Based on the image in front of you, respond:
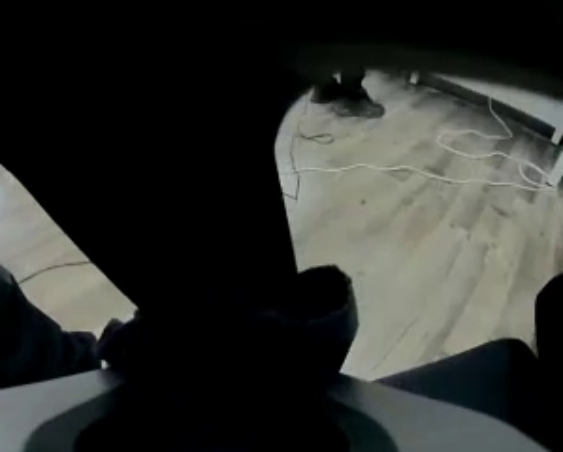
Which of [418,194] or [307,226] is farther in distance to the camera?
[418,194]

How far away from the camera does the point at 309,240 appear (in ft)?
2.831

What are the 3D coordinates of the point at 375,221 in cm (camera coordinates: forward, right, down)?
(93.6, 30.8, -1.4)

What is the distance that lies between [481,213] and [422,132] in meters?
0.620

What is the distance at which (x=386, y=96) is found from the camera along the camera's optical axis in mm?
1788

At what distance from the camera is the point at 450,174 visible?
116.6cm

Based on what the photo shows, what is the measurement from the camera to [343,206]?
0.980 meters

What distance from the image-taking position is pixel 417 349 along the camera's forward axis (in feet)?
2.089

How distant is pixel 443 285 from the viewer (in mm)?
768

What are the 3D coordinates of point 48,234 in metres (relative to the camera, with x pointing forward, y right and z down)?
(0.810, -0.833, 0.037)

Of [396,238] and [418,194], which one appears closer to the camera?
[396,238]

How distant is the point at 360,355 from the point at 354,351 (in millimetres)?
15

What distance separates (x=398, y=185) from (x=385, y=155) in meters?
0.219

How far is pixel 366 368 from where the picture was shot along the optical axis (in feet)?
1.974

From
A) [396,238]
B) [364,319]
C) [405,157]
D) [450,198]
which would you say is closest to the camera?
[364,319]

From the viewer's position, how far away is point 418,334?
0.664 metres

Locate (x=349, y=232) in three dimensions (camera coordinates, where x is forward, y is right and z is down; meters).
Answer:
(0.893, 0.210, 0.021)

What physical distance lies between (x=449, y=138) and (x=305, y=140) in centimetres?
78.7

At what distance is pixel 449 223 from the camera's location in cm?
94.9

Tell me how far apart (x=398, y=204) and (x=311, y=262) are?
1.384 ft

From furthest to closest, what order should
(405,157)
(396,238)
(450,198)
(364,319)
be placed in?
(405,157)
(450,198)
(396,238)
(364,319)

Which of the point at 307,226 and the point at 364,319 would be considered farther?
the point at 307,226

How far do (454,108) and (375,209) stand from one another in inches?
53.27
